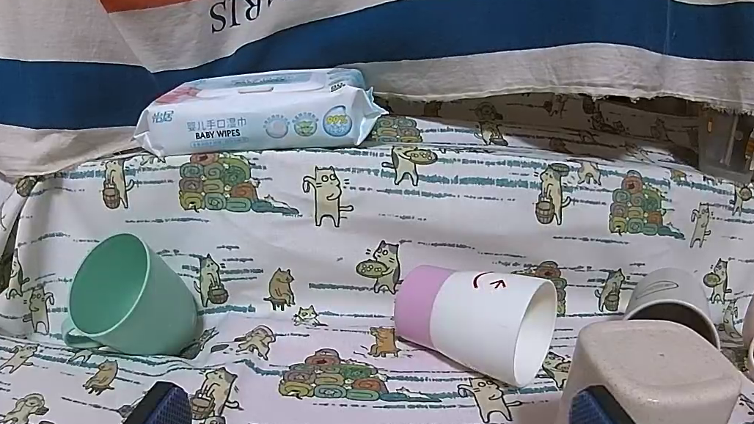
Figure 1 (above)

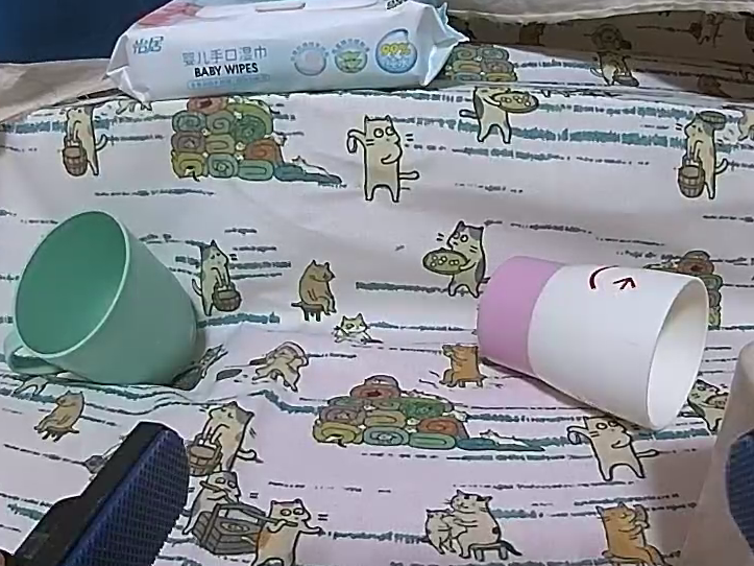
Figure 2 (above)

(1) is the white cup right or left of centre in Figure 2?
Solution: Right.
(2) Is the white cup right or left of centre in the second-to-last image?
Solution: Right.
